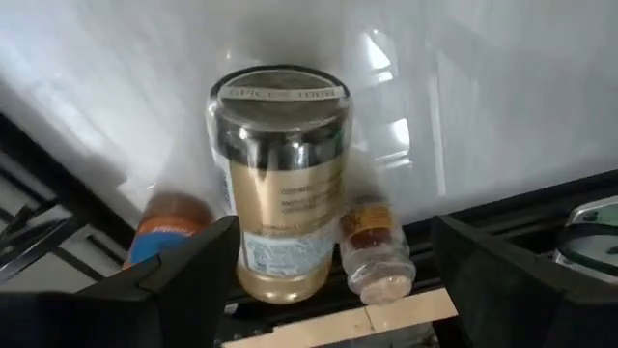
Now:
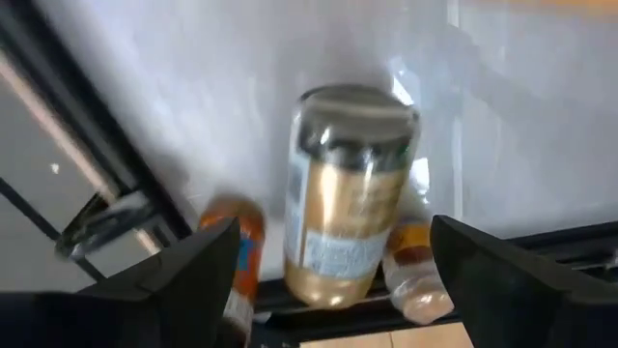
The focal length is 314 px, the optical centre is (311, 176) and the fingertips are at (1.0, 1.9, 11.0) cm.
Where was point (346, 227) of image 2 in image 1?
[284, 226]
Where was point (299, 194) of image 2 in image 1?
[229, 196]
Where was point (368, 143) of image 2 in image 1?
[292, 136]
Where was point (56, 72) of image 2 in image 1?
out of view
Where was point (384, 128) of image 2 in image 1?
[310, 115]
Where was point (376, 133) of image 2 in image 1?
[299, 123]
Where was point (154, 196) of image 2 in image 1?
[80, 207]
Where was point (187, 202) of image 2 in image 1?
[125, 206]
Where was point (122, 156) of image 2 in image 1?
[34, 170]
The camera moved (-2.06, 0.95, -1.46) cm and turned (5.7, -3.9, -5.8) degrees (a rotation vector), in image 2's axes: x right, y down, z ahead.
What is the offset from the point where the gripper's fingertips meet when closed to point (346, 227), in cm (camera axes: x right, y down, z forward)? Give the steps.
Same point in image 1: (284, 226)
Lens distortion: small
Without the rotation = (284, 226) rotated by (-5.7, 3.9, 5.8) degrees = (298, 256)
Disparity in x = 298 - 346 = -48 px
Pixels from centre = 298 - 311 = -13 px
Depth = (focal length * move right - pixels from centre * move ahead) / disparity = (314 * (-2.06) - (-13) * (-1.46)) / (-48) = (-646.84 - 18.98) / (-48) = -665.82 / (-48) = 13.9 cm
Right of the camera = (x - centre x) * depth / focal length = (346 - 311) * 13.9 / 314 = 1.5 cm
Down from the camera = (y - centre y) * depth / focal length = (227 - 176) * 13.9 / 314 = 2.3 cm
From the fingertips = (right, down, depth) - fingertips = (1.5, 2.3, 13.9) - (1.0, 1.9, 11.0) = (0.5, 0.4, 2.9) cm
Is that point where the fingertips would close? no
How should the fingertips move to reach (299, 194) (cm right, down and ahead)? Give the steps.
Same point in image 1: (229, 196)
Lens distortion: small
Without the rotation = (229, 196) rotated by (-5.7, 3.9, 5.8) degrees = (248, 220)
Disparity in x = 248 - 299 = -51 px
Pixels from centre = 248 - 311 = -63 px
Depth = (focal length * move right - pixels from centre * move ahead) / disparity = (314 * (-2.06) - (-63) * (-1.46)) / (-51) = (-646.84 - 91.98) / (-51) = -738.82 / (-51) = 14.5 cm
Right of the camera = (x - centre x) * depth / focal length = (299 - 311) * 14.5 / 314 = -0.6 cm
Down from the camera = (y - centre y) * depth / focal length = (194 - 176) * 14.5 / 314 = 0.8 cm
From the fingertips = (right, down, depth) - fingertips = (-0.6, 0.8, 14.5) - (1.0, 1.9, 11.0) = (-1.6, -1.1, 3.5) cm
Is that point where the fingertips would close? no
